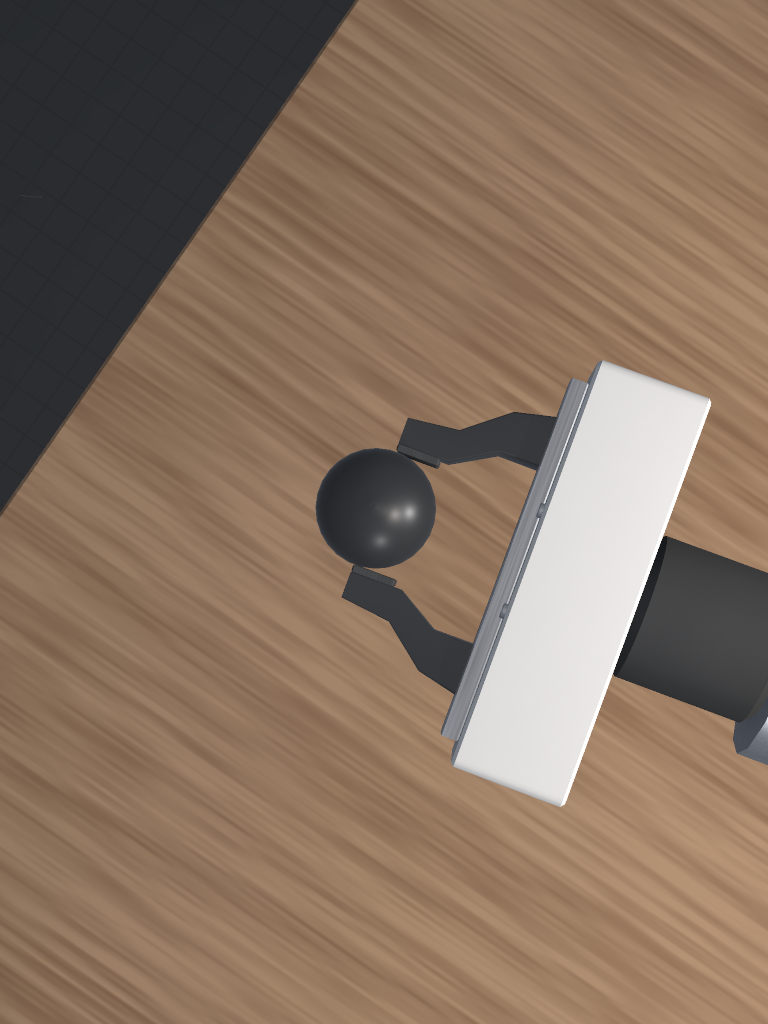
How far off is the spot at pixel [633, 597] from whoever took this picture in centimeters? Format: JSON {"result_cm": 51.3}
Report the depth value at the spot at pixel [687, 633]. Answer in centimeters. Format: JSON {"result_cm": 51.1}
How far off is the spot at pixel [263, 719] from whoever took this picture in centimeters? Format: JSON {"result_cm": 82.9}
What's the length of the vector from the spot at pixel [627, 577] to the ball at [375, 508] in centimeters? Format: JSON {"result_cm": 8.2}
